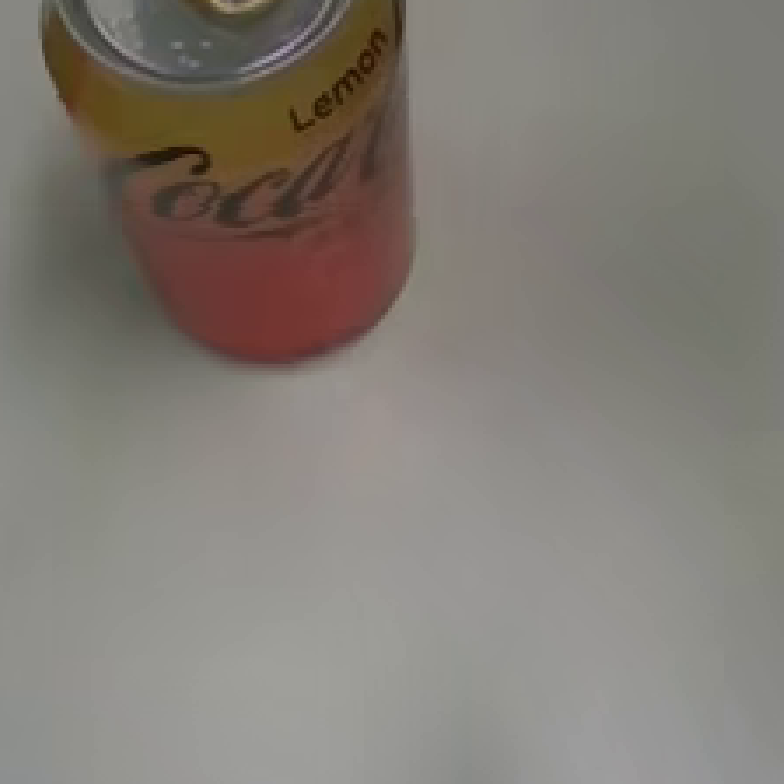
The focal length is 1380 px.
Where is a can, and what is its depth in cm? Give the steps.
Location: (239, 103)
Edges: (63, 104), (406, 89)
Size in pixels = √((406 - 63)² + (104 - 89)²) = 343 px
True size ≈ 6.1 cm
Distance from the camera = focal length · true size / size in pixels = 1380 · 6.1 / 343 = 24.5 cm
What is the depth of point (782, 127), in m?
0.358
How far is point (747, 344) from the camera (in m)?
0.331
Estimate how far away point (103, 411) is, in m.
0.325
